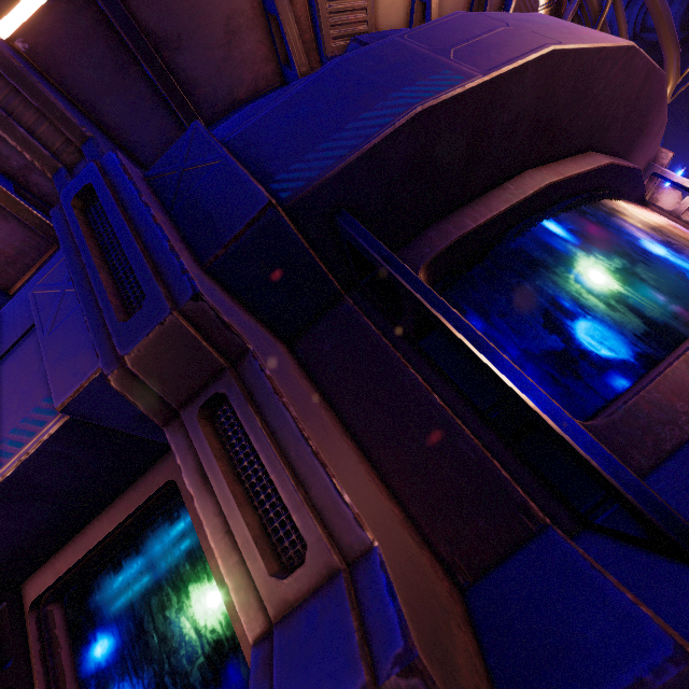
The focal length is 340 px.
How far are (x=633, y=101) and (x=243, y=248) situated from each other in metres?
2.90

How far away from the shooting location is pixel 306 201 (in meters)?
1.45

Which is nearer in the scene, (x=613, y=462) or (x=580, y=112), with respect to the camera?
(x=613, y=462)

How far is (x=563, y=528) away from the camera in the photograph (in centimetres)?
121

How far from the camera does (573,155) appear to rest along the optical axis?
2.23 metres

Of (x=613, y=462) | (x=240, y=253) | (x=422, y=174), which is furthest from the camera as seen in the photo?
(x=422, y=174)

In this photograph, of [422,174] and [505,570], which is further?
[422,174]

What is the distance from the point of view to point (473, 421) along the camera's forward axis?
4.66 feet

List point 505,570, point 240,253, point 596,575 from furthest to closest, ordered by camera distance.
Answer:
1. point 240,253
2. point 505,570
3. point 596,575

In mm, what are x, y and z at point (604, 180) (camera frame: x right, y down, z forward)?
(1809, -1142, 2396)

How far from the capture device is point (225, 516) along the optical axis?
936 millimetres

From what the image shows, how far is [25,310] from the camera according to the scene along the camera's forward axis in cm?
189

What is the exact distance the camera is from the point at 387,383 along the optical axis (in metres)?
1.47

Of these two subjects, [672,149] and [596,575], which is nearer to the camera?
[596,575]

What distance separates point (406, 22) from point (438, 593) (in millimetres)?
3598

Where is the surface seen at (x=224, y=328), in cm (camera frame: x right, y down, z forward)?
(-37, -5, 107)

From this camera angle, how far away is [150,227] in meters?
1.22

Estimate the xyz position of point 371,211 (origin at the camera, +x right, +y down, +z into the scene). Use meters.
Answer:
(0.13, -0.63, 1.63)

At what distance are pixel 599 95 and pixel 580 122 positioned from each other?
0.17 meters

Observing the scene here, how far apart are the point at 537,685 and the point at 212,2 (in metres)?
3.23

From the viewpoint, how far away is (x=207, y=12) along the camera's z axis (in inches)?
79.8

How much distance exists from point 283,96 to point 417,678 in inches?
85.9

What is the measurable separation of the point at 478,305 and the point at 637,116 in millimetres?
2123
